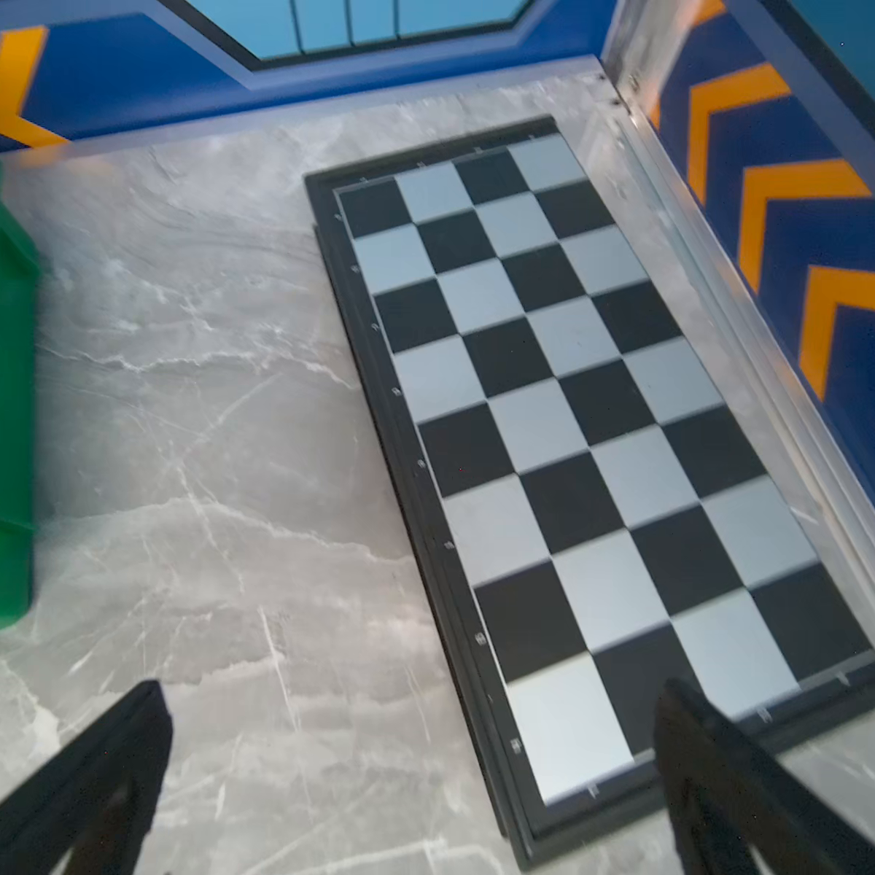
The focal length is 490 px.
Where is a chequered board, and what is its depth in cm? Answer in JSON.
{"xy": [559, 426], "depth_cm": 22.6}
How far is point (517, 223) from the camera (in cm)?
27.1
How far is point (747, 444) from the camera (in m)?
0.223
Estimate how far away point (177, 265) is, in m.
0.307
